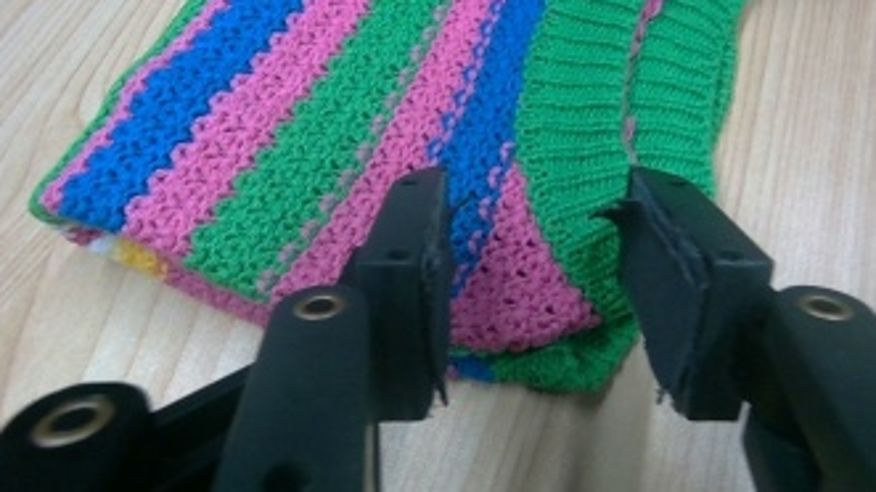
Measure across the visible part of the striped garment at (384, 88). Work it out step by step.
Actual span ≈ 12.4 cm
Edges: (166, 32), (711, 173)
Span in the image = √((711 - 166)² + (173 - 32)²) = 563 px
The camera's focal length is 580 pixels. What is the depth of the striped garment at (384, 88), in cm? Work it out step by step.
Depth = focal length × actual span / span in the image = 580 × 12.4 / 563 = 12.8 cm
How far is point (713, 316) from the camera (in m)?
0.074
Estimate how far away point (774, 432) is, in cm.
6.9
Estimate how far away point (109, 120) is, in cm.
11.6
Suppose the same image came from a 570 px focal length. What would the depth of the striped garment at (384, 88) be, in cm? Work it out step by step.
Depth = focal length × actual span / span in the image = 570 × 12.4 / 563 = 12.6 cm
